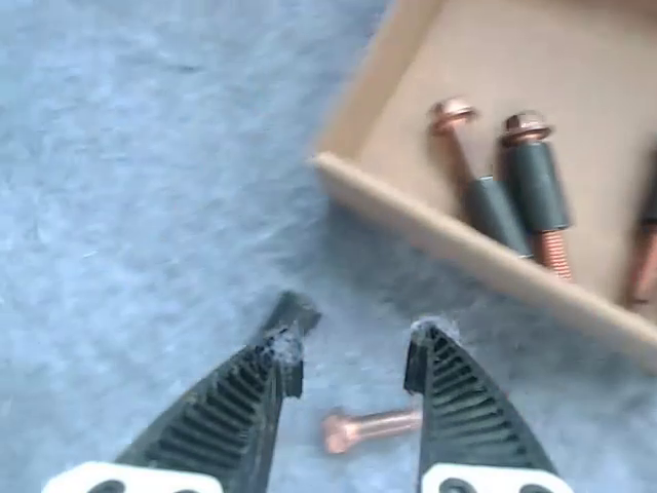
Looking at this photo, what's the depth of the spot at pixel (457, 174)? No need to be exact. 0.20 meters.
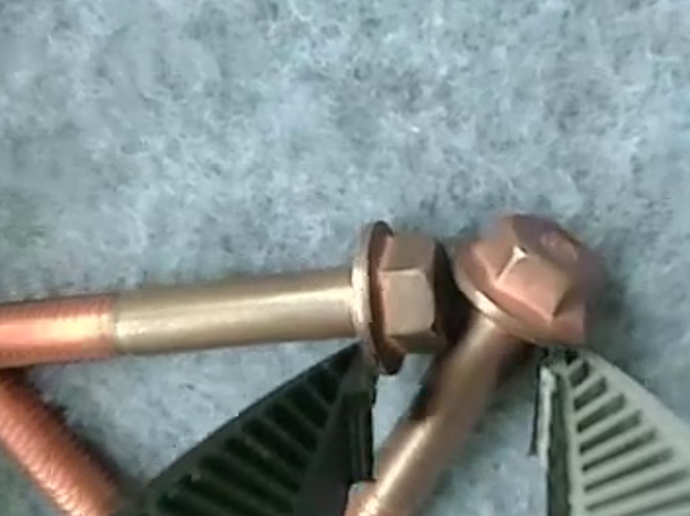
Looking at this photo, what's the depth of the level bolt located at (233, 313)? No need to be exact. 0.12 meters.
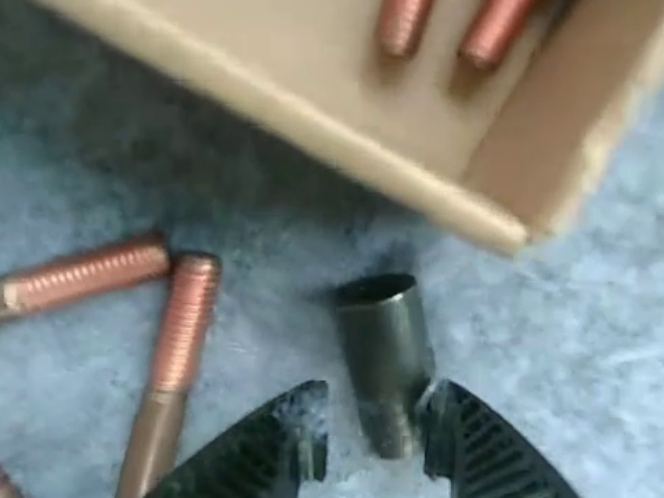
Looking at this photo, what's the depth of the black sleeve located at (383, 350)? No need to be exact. 0.12 meters.
